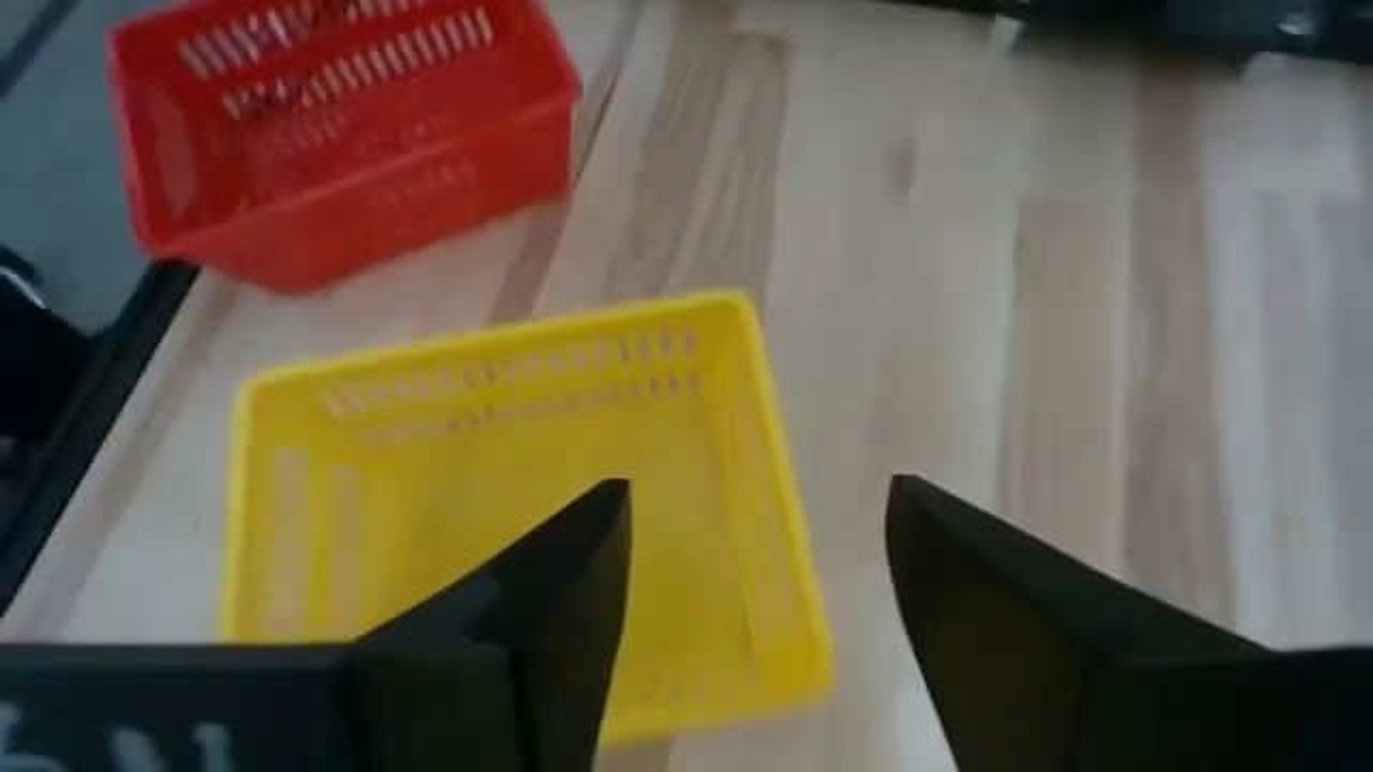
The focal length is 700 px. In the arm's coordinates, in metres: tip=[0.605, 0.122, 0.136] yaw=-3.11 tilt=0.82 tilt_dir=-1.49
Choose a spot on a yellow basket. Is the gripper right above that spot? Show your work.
Yellow basket: at (515, 494)
Where the gripper would land: (738, 621)
Gap right in the picture ≈ -0.076 m
Gap up in the picture ≈ 0.041 m
Picture right, in the arm's axes = (cos(yaw), sin(yaw)) = (cos(-3.11), sin(-3.11)) = (-1.000, -0.032)
Picture up, in the arm's axes = (-sin(yaw), cos(yaw)) = (0.032, -1.000)
Move = gap right × picture right + gap up × picture up = -0.076 × (-1.000, -0.032) + 0.041 × (0.032, -1.000) = (0.077, -0.039) m
Goal = tip + move = (0.605, 0.122) + (0.077, -0.039) = (0.682, 0.083) m
Distance to move = √(0.077² + (-0.039)²) = 0.086 m
Lined up (within 0.02 m)? 0.086 ≥ 0.02, so no
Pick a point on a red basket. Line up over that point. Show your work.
Red basket: at (344, 129)
Where the gripper would land: (738, 621)
Gap right in the picture ≈ -0.167 m
Gap up in the picture ≈ 0.203 m
Picture right, in the arm's axes = (cos(yaw), sin(yaw)) = (cos(-3.11), sin(-3.11)) = (-1.000, -0.032)
Picture up, in the arm's axes = (-sin(yaw), cos(yaw)) = (0.032, -1.000)
Move = gap right × picture right + gap up × picture up = -0.167 × (-1.000, -0.032) + 0.203 × (0.032, -1.000) = (0.173, -0.198) m
Goal = tip + move = (0.605, 0.122) + (0.173, -0.198) = (0.778, -0.076) m
Distance to move = √(0.173² + (-0.198)²) = 0.263 m
Already lined up (within 0.02 m)? 0.263 ≥ 0.02, so no
